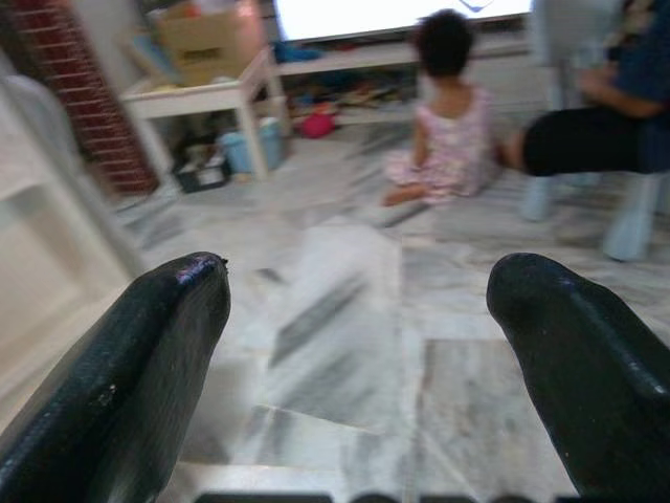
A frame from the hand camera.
Of the pair the marble floor seen at (347, 347) and pixel (412, 271), the one farther out is pixel (412, 271).
Measured in 3D, the distance from the pale chair seen at (628, 209) to the marble floor seen at (347, 347) is 76 cm.
By my estimate, pixel (315, 296) is 118 cm from the camera.
In the real scene, pixel (315, 296) and pixel (470, 339) are separated by 42 cm, point to point.
By my estimate, the pale chair seen at (628, 209) is 103 cm from the camera.
